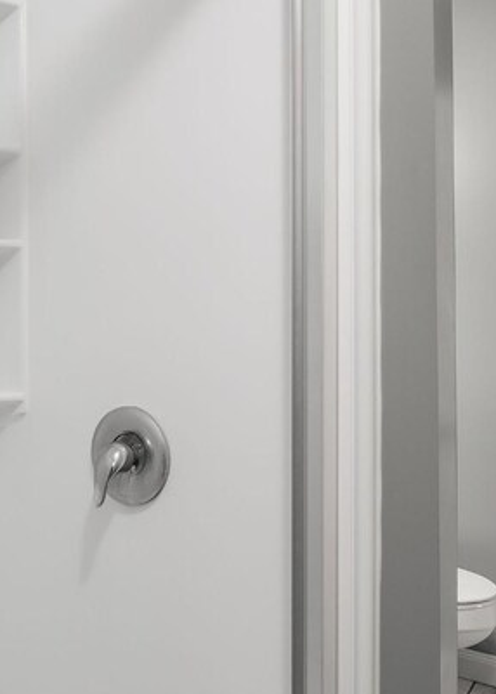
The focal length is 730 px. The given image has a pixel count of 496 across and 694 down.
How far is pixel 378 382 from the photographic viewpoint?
38.0 inches

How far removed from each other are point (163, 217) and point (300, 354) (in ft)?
1.25

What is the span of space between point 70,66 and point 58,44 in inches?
2.2

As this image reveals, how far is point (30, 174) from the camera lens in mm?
1392

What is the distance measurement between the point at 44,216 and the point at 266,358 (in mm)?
555

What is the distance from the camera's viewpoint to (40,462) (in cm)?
137

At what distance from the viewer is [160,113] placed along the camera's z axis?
1204mm

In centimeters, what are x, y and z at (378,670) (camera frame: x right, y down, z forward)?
(17, 43, 95)

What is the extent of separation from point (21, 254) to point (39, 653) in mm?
755

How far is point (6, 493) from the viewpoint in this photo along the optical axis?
4.66 ft

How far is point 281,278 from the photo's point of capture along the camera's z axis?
106cm

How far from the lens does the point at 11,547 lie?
1.41 m

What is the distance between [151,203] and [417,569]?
70 centimetres

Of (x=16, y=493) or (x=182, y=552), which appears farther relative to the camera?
(x=16, y=493)

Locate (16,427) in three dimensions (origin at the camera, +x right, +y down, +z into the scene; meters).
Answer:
(-0.45, 0.16, 1.41)

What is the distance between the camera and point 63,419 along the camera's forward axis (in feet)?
4.37

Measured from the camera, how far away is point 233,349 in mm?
1109

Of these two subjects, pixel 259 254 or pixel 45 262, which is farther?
pixel 45 262

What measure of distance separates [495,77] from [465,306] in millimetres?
775

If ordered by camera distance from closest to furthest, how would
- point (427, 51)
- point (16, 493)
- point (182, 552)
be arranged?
point (427, 51) < point (182, 552) < point (16, 493)

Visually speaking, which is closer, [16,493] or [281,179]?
[281,179]

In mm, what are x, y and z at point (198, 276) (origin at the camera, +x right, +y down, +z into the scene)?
(-77, -105, 1151)

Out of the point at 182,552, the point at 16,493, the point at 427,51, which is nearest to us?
the point at 427,51
